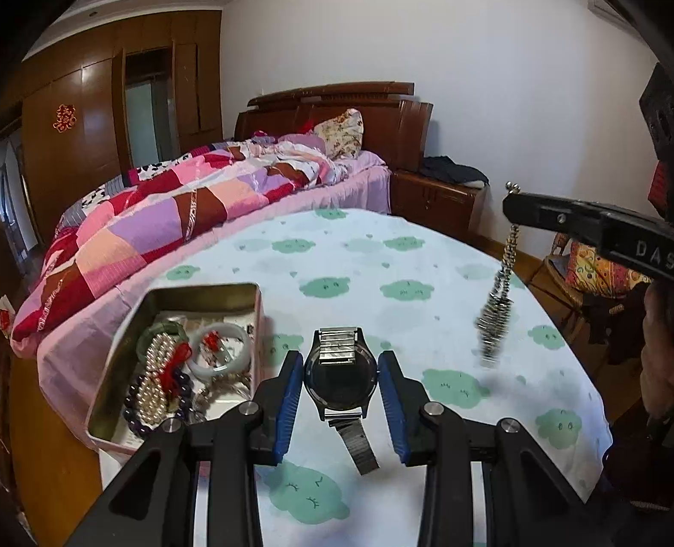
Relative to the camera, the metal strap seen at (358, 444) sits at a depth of 10.5 cm.
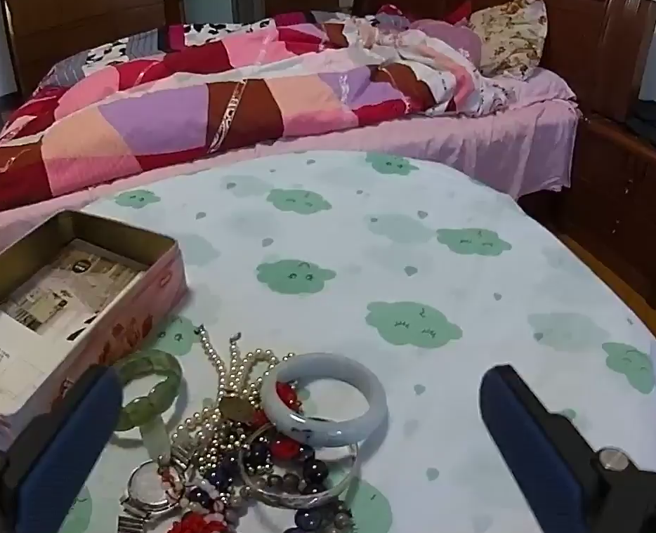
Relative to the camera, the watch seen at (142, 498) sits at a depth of 19.5 cm.
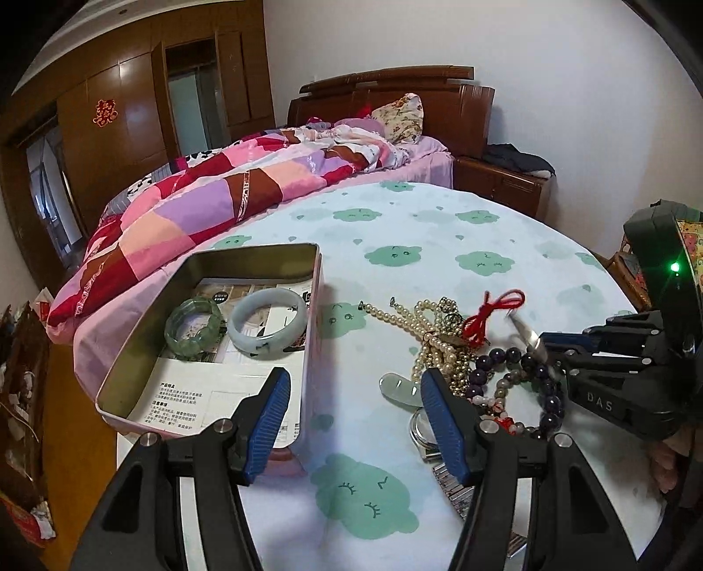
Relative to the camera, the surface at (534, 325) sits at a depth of 21.0 cm.
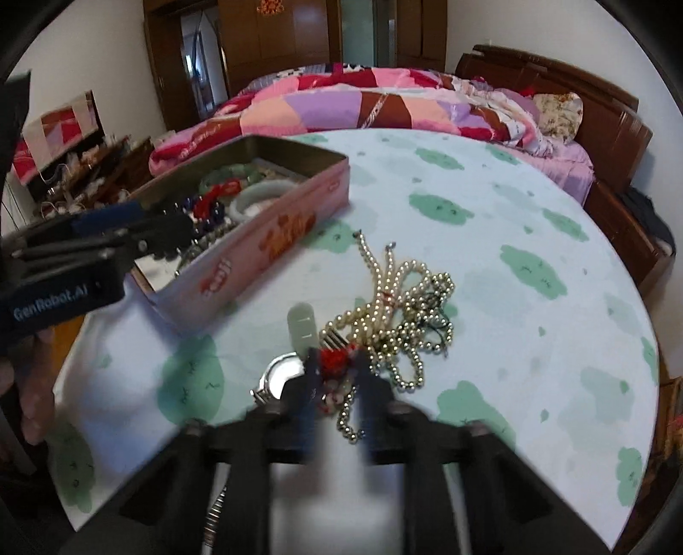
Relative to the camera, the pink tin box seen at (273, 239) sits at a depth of 18.1 cm.
